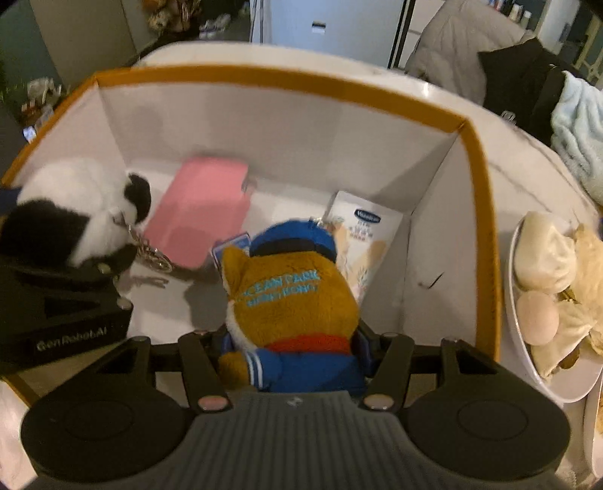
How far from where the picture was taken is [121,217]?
125 millimetres

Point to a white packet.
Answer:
[372, 234]

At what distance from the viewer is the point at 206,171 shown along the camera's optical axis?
230mm

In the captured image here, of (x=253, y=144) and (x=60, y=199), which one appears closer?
(x=60, y=199)

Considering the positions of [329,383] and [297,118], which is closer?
[329,383]

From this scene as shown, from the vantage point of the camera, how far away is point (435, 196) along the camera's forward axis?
182 millimetres

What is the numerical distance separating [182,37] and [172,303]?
2.764 metres

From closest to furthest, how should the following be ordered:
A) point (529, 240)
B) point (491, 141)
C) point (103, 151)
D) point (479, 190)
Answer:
point (479, 190), point (529, 240), point (103, 151), point (491, 141)

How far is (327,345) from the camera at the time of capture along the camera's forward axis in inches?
3.85

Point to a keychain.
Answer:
[150, 256]

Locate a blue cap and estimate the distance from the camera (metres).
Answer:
(294, 235), 0.129 metres

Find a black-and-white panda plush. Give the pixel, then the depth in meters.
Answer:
(75, 203), 0.100 meters

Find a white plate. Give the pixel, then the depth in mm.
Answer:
[528, 362], 146 mm

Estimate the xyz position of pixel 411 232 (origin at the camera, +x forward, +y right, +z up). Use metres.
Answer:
(0.221, 0.095, 0.018)

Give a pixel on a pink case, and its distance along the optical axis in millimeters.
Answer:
(203,210), 214 millimeters

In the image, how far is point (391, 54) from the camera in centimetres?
135.4

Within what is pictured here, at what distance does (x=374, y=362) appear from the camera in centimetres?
9.2

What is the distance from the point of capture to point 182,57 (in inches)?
14.96

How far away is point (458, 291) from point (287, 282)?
0.273 ft

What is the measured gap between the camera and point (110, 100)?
188mm

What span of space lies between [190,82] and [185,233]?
0.382 ft

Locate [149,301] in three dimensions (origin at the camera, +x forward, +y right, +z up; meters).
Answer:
(0.202, -0.117, -0.038)
